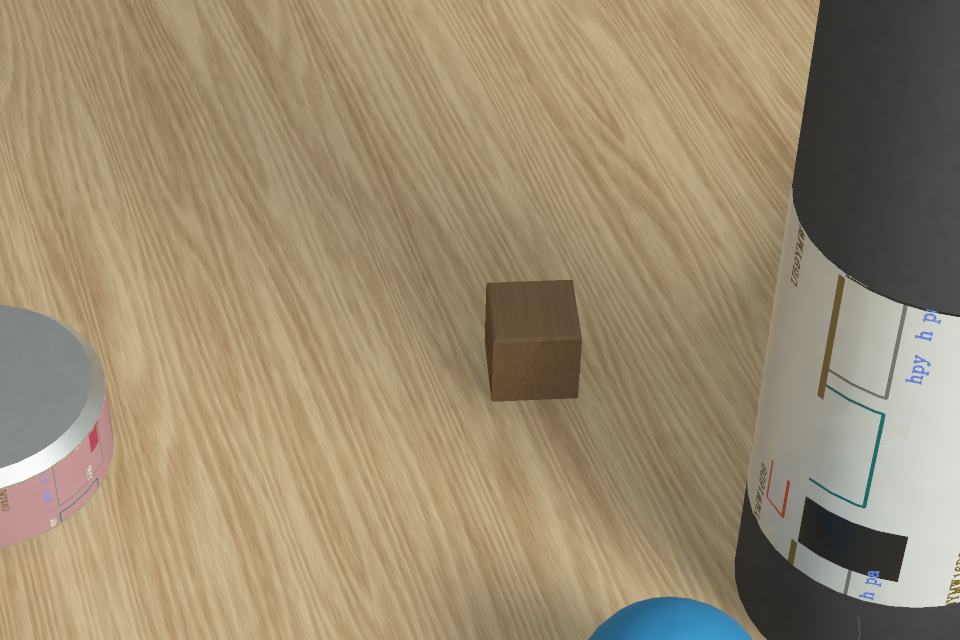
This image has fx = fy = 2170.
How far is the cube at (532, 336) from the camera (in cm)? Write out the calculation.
True size ≈ 4.0 cm
Edges: (531, 281), (535, 399)
Apparent size = √((535 − 531)² + (399 − 281)²) = 118 px
Depth = focal length × true size ÷ apparent size = 2170 × 4.0 ÷ 118 = 73.6 cm
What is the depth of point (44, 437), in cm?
67.5
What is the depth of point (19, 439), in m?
0.674
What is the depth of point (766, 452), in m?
0.629
